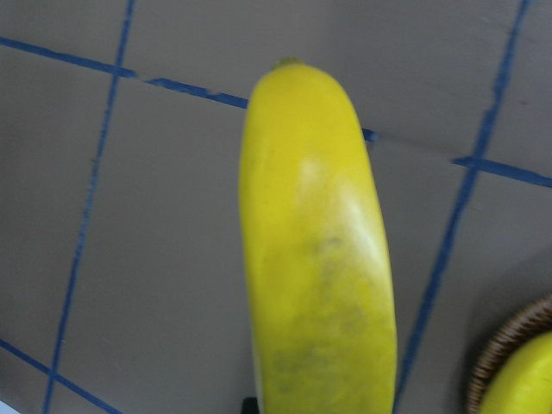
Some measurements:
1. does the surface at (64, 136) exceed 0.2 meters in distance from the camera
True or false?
True.
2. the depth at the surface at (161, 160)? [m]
0.453 meters.
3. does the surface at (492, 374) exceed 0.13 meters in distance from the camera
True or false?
True.
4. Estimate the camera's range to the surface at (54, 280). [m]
0.516 meters.
